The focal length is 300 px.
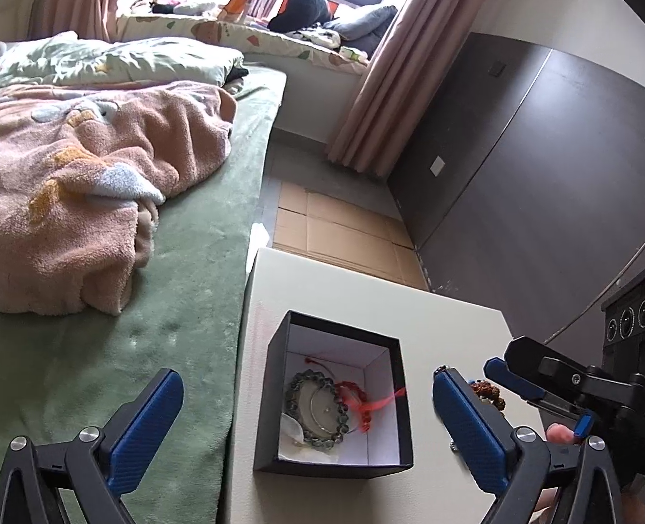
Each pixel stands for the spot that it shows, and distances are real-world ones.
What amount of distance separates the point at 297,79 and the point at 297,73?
3.5 centimetres

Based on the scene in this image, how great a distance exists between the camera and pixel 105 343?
0.621ft

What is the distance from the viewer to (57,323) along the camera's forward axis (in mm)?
176

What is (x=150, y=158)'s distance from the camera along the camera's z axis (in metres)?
0.319

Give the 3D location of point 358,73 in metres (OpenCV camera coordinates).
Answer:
(0.211, -1.043, 1.394)

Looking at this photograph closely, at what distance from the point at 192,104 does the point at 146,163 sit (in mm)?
158

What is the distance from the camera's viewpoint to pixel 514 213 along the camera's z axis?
0.858 meters

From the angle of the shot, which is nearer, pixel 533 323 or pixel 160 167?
pixel 160 167

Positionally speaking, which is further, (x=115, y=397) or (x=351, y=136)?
(x=351, y=136)

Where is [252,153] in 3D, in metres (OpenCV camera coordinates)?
(-0.130, -0.209, 0.533)

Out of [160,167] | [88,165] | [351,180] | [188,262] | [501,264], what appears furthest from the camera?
[351,180]

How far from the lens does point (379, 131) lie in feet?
4.930

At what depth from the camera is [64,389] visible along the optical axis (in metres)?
0.147

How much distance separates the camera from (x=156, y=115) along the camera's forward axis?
0.334 meters

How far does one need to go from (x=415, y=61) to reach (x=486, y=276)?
1.121 meters

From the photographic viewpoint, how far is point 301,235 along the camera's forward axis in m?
1.140

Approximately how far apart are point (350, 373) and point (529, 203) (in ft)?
2.955

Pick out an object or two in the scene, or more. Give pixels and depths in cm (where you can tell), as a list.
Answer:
- dark wall panel (546, 165): 74.0 cm
- green bead bracelet (318, 411)
- pink blanket (62, 189): 17.3 cm
- white table (352, 286): 36.4 cm
- black box (329, 469): 15.7 cm
- green sheet (159, 286): 25.1 cm
